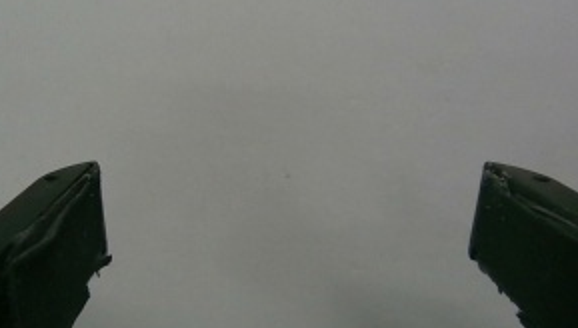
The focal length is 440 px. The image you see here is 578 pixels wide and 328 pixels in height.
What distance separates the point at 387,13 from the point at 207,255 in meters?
0.14

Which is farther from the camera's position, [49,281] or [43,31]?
[43,31]

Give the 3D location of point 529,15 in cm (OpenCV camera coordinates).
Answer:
(10.9, -6.8, 20.7)

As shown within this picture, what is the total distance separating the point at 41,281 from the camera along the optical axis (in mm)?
65

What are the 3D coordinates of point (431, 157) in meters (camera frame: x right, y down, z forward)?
(0.053, -0.003, 0.169)

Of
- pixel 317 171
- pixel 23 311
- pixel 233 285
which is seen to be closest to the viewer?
pixel 23 311

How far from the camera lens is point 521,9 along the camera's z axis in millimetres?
209

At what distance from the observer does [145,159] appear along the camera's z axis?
16.5cm

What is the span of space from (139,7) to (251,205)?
0.12m

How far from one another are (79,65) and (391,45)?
0.461 ft

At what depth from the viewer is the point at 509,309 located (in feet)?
0.47

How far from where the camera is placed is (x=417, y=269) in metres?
0.15

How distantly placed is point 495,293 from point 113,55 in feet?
0.59

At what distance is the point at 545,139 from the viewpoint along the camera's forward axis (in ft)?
0.57

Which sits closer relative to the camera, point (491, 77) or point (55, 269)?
point (55, 269)

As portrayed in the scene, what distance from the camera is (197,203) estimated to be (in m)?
0.16

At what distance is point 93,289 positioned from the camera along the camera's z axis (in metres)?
0.14

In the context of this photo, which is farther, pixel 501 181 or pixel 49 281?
pixel 501 181

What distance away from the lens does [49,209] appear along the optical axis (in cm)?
7.1

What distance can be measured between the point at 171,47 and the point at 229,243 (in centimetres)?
9.9

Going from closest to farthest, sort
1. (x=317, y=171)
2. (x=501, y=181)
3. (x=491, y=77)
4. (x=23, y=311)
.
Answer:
(x=23, y=311) < (x=501, y=181) < (x=317, y=171) < (x=491, y=77)

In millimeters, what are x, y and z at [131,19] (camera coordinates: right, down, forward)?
(-77, -71, 204)

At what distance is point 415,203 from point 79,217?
11.8cm
